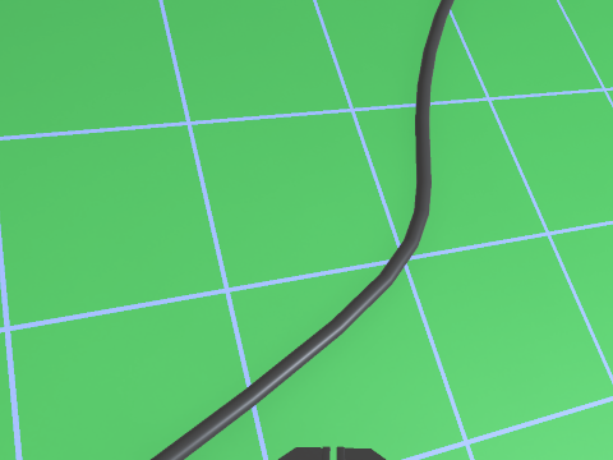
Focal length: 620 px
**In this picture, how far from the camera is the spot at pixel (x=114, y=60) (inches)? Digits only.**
5.8

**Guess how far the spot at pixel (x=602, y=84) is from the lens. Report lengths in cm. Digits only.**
18.6

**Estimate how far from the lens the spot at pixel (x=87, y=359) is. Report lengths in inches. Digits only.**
4.6

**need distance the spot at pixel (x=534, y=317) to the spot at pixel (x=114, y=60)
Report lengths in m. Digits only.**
0.116

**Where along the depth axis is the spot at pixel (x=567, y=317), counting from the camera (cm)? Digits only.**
14.8

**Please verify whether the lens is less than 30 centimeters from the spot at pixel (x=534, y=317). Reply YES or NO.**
YES

